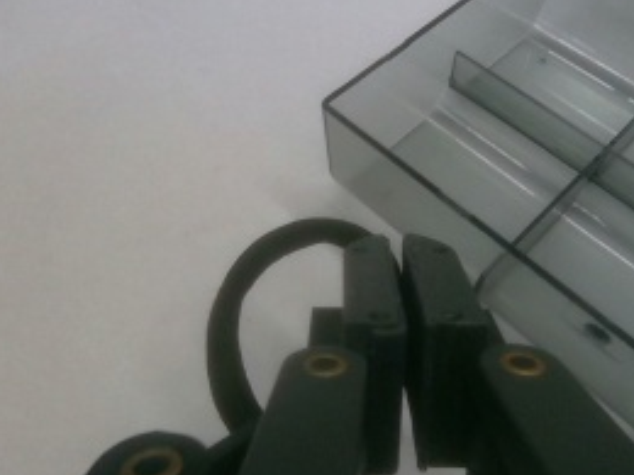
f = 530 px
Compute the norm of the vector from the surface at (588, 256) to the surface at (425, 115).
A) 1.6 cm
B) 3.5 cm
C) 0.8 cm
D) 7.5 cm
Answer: D
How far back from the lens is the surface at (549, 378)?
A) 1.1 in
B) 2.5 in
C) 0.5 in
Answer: B
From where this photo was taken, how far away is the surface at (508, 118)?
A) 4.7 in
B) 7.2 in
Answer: B
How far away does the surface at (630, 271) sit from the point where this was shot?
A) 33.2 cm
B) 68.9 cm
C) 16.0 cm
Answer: C
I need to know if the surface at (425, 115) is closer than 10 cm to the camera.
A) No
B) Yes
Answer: A
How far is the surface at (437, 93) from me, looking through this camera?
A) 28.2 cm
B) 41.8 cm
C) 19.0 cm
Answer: C
